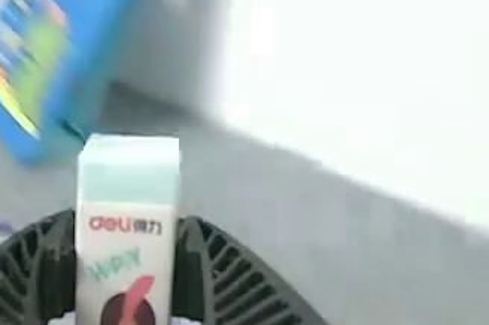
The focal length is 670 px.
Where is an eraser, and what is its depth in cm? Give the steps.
Location: (127, 218)
Edges: (77, 297), (171, 300)
Size in the image = √((171 − 77)² + (300 − 297)²) = 94 px
Real size ≈ 1.7 cm
Distance = focal length × real size / size in the image = 670 × 1.7 / 94 = 12.1 cm
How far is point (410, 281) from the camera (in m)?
0.462
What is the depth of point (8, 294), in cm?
10.1
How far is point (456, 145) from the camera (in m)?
0.516
